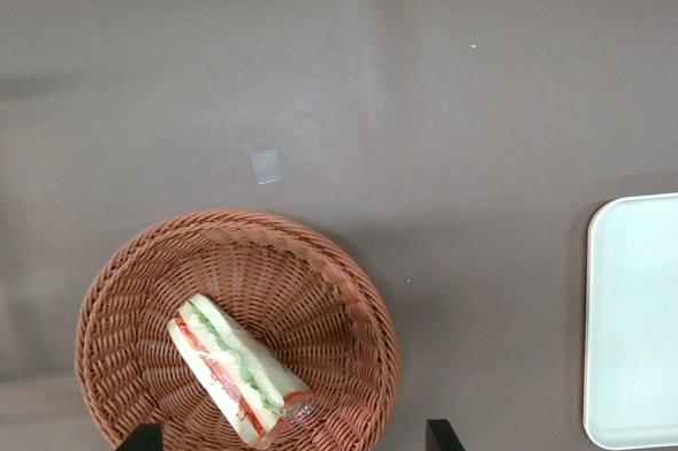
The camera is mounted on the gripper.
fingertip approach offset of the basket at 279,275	27.5 centimeters
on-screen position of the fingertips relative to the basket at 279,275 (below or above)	below
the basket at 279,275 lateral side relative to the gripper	left
